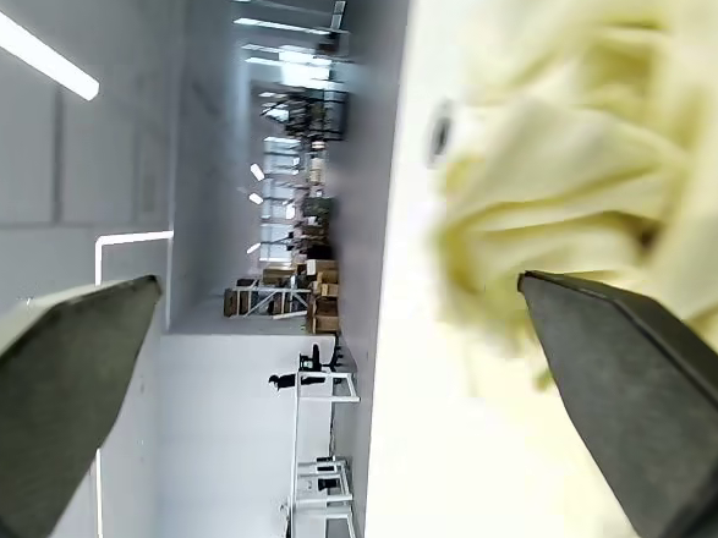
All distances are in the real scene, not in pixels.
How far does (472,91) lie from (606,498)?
0.276 metres

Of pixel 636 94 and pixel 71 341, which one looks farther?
pixel 636 94

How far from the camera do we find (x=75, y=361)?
0.220 ft

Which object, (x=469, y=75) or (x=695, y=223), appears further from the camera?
(x=469, y=75)

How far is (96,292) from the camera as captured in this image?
0.074 metres

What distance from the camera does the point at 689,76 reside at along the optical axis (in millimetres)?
117

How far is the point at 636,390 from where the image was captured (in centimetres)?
5.7

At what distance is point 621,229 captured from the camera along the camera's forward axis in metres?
0.133

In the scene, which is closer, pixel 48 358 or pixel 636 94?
pixel 48 358

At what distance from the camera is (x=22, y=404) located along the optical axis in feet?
0.187

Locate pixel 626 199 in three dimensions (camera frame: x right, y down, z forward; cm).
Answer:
(9.7, -2.5, 13.3)

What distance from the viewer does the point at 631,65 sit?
13.9 cm

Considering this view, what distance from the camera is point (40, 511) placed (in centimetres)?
5.8

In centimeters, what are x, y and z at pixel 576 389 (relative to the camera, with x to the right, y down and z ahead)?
(4.4, 2.4, 7.3)

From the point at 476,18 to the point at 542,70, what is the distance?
0.150m

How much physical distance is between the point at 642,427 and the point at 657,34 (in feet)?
0.473
